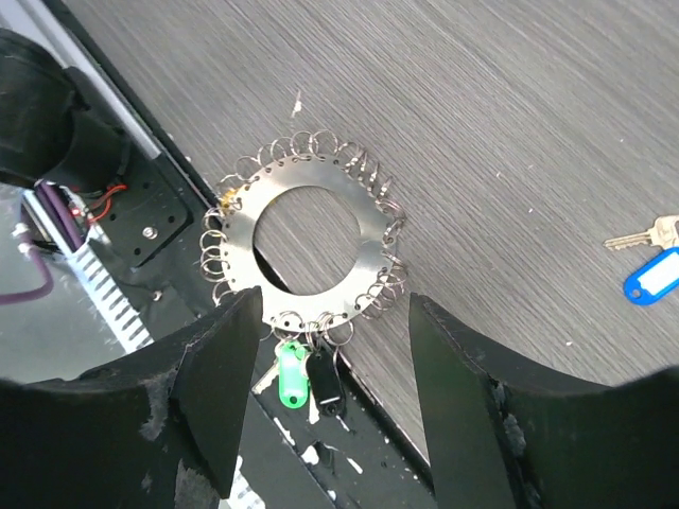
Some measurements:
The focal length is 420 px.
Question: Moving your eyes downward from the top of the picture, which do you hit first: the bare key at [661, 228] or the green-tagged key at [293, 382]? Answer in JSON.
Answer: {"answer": "the bare key"}

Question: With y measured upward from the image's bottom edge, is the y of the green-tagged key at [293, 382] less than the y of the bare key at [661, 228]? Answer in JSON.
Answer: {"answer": "yes"}

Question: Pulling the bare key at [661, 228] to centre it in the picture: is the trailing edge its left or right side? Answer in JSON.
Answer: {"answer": "right"}

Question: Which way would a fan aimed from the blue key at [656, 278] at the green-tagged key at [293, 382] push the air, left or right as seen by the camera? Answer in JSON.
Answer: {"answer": "left"}

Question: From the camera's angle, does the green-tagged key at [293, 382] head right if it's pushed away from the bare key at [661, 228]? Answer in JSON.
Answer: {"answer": "no"}

